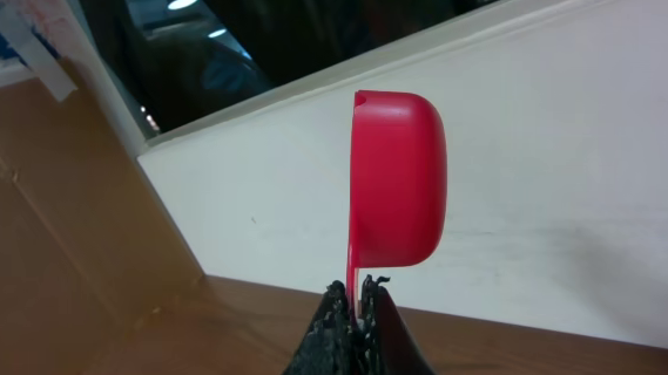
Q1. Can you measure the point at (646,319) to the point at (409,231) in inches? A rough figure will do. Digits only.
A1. 17

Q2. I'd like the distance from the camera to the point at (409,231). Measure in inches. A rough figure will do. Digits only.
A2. 4

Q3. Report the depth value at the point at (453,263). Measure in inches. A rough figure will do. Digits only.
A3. 20

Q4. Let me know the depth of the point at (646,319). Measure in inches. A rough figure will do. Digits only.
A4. 15

